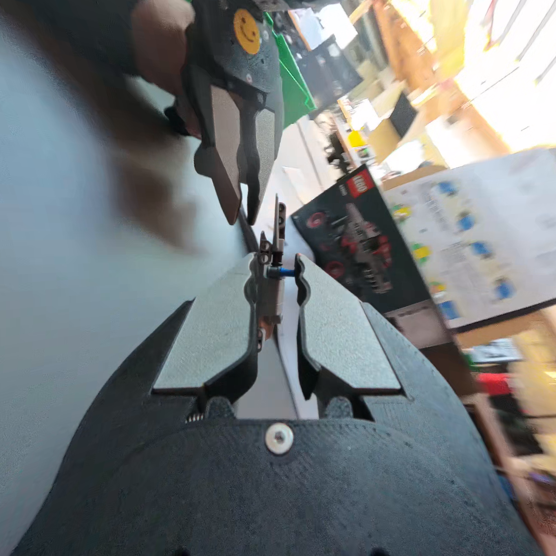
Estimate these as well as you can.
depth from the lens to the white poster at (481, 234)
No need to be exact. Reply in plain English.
Along the camera's viewing axis, the white poster at (481, 234) is 42cm out.
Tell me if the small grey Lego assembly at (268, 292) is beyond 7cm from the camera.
Yes
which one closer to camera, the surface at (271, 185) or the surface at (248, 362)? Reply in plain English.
Between the surface at (248, 362) and the surface at (271, 185), the nearer to the camera turns out to be the surface at (248, 362).
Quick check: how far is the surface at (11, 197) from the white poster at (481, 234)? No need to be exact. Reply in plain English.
distance from the surface at (11, 197) to the white poster at (481, 234) is roughly 59cm
